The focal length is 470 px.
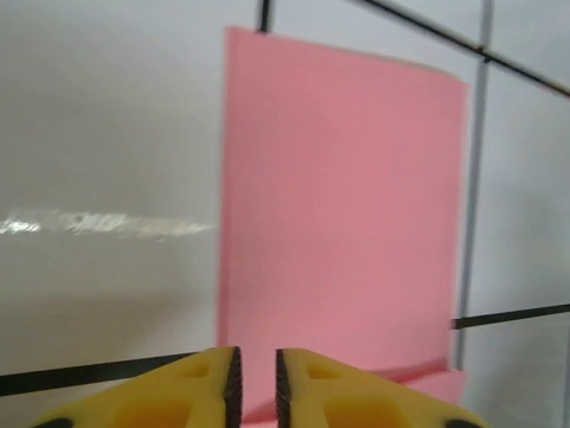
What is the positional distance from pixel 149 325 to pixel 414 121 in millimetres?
103

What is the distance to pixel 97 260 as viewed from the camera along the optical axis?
9.3cm

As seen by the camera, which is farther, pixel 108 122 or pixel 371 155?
pixel 371 155

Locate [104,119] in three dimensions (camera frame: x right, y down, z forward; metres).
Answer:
(-0.037, -0.019, 0.092)

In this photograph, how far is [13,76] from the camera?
0.081 meters

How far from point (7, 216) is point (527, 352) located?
8.38 inches

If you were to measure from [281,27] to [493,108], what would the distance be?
0.340 ft

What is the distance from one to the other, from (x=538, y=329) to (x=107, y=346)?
0.637 feet

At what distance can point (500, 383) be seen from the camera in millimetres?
200

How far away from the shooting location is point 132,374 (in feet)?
0.328

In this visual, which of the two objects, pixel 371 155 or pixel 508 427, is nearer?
pixel 371 155

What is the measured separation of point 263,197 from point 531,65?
14.7cm

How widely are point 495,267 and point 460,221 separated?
33mm

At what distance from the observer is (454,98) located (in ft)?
0.546

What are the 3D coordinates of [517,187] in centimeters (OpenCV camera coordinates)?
(9.5, -1.1, 19.8)

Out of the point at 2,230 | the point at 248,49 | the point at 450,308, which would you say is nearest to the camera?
the point at 2,230

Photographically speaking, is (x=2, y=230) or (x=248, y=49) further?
(x=248, y=49)

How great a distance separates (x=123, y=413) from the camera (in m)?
0.069

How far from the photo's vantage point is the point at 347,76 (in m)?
0.134

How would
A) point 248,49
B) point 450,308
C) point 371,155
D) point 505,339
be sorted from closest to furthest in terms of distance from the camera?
point 248,49 < point 371,155 < point 450,308 < point 505,339

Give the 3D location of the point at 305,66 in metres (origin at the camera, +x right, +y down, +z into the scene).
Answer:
(0.005, -0.039, 0.124)

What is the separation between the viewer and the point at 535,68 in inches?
7.92

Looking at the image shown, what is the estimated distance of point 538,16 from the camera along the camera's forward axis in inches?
7.90
